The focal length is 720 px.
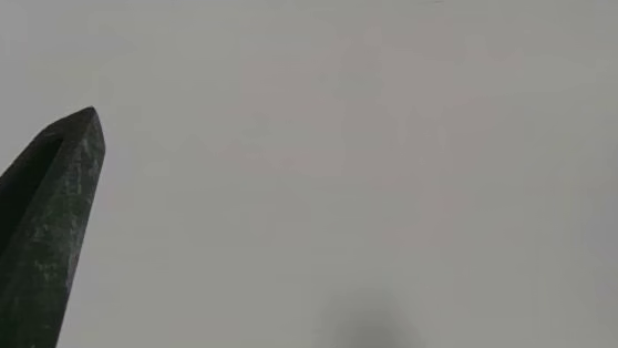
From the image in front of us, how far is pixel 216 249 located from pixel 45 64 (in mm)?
125

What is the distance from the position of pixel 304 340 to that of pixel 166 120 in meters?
0.106

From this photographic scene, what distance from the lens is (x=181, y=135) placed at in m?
0.257

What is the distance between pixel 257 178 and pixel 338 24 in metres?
0.093

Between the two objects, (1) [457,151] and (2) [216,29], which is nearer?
(1) [457,151]

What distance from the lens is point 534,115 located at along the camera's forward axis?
258 millimetres

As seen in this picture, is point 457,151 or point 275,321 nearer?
point 275,321

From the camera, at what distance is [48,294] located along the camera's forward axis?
98 mm

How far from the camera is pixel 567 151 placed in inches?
9.63

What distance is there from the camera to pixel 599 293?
0.205 metres

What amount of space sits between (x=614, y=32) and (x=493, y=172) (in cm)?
10.0

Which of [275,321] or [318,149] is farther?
[318,149]

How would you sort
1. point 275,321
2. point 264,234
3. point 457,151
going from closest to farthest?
1. point 275,321
2. point 264,234
3. point 457,151

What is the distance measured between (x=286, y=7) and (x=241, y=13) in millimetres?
20

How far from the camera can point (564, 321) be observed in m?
0.199

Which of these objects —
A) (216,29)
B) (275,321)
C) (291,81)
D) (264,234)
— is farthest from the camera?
(216,29)

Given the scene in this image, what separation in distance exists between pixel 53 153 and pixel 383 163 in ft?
0.489

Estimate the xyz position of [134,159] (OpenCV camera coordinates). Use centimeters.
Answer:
(-6.1, -0.5, 25.0)

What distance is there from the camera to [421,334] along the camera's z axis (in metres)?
0.198

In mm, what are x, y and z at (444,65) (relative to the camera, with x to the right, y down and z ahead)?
(53, -42, 279)

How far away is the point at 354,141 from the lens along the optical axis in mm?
252

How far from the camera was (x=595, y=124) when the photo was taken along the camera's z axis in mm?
253

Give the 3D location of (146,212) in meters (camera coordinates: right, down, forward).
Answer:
(-0.053, 0.012, 0.232)
